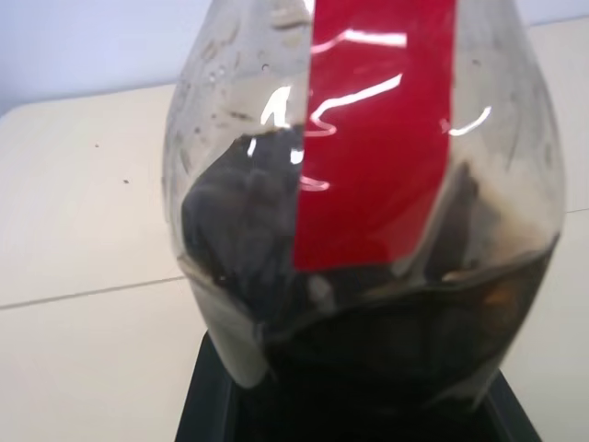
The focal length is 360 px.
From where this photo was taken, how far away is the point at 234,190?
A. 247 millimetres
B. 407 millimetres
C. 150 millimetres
C
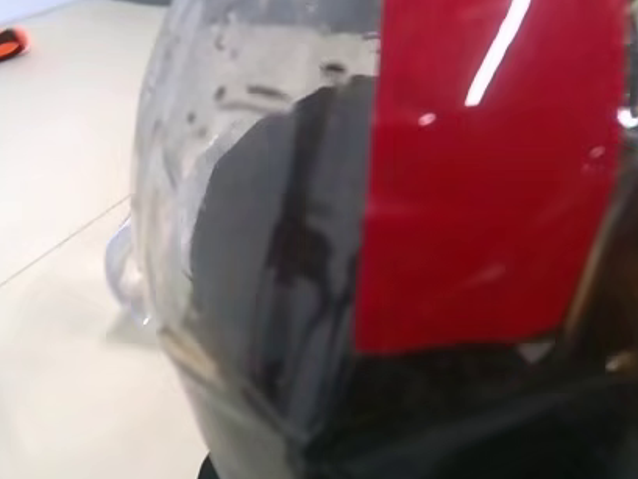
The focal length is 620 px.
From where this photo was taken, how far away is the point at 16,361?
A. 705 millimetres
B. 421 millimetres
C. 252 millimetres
C
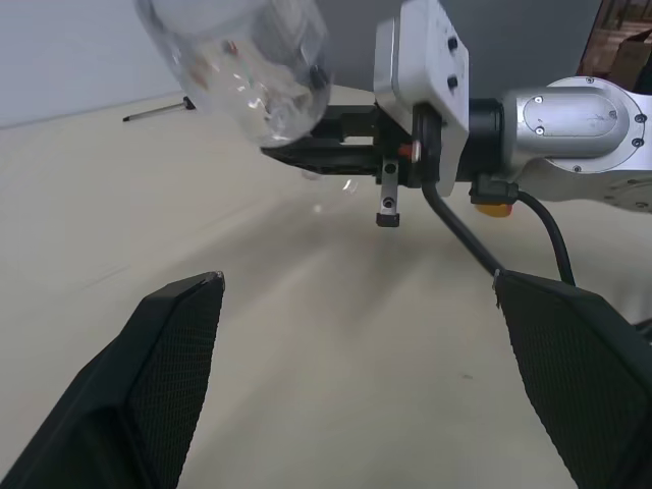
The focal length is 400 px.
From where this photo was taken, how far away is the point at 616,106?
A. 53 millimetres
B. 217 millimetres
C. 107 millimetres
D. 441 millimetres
B
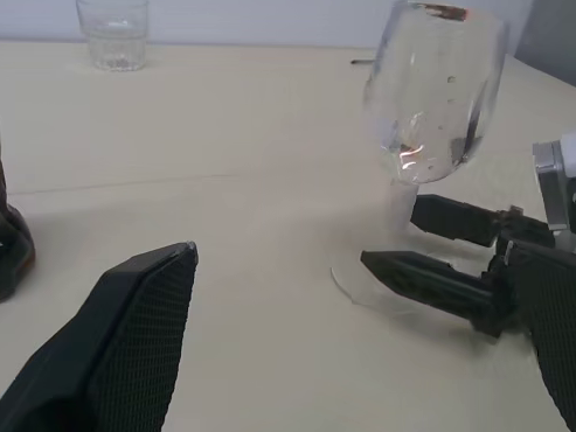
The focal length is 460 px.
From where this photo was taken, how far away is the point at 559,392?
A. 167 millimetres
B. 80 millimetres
B
